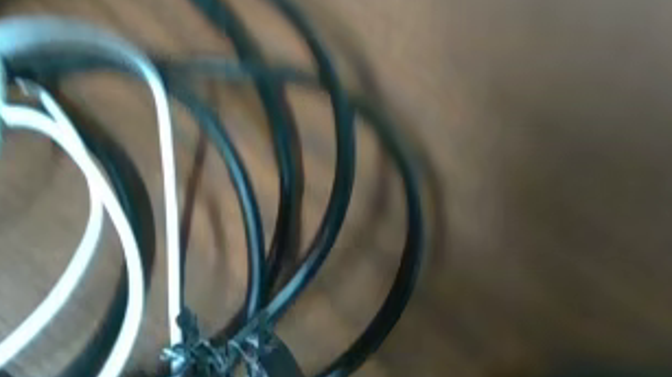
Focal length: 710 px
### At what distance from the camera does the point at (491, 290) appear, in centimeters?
21.0 centimeters

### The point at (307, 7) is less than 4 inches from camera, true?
no

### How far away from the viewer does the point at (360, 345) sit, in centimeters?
19.8 centimeters

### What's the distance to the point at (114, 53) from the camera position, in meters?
0.207 meters

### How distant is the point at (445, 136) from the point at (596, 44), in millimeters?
61 millimeters

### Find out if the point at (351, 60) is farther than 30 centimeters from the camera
no

